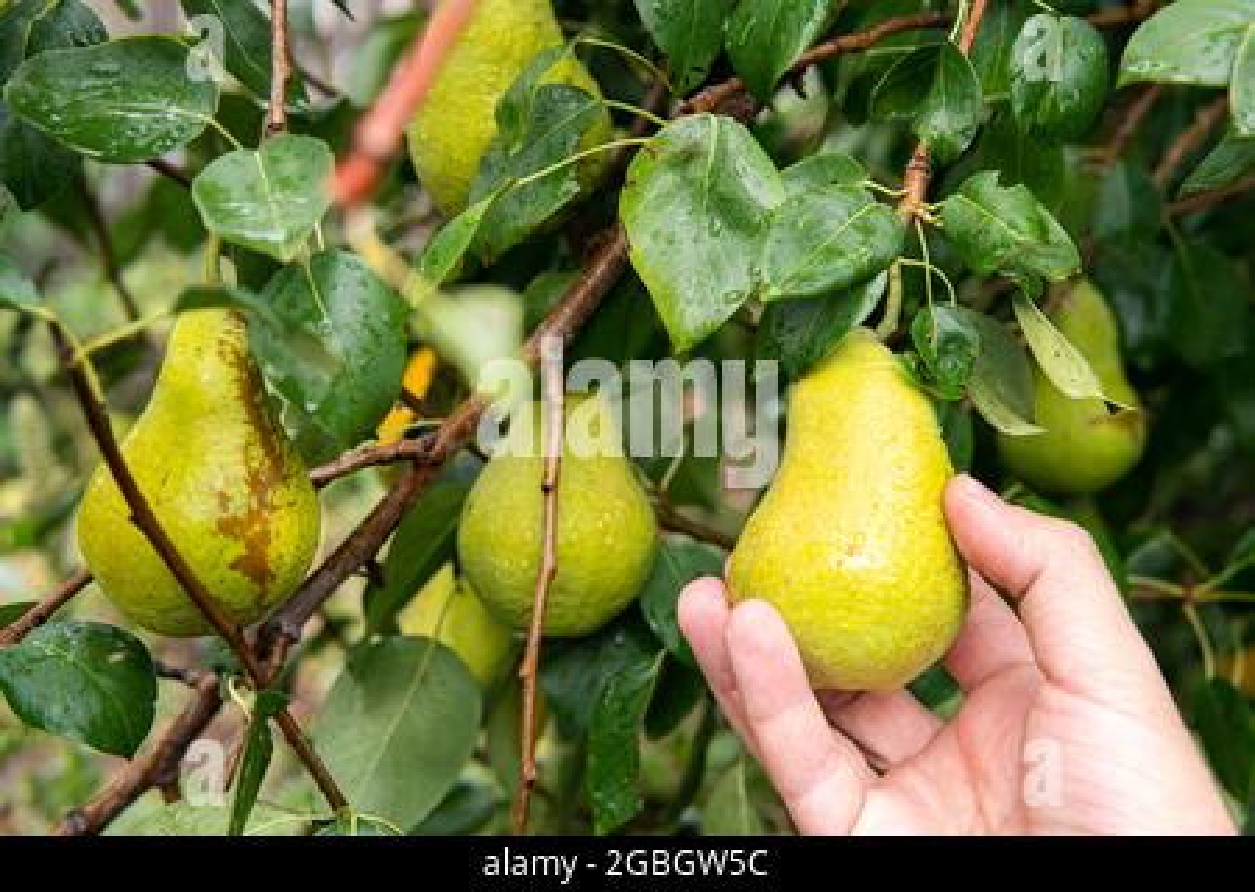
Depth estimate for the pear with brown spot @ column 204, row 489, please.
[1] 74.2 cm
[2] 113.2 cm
1
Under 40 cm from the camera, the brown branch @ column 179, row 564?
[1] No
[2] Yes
1
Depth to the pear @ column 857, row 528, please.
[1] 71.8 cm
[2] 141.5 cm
1
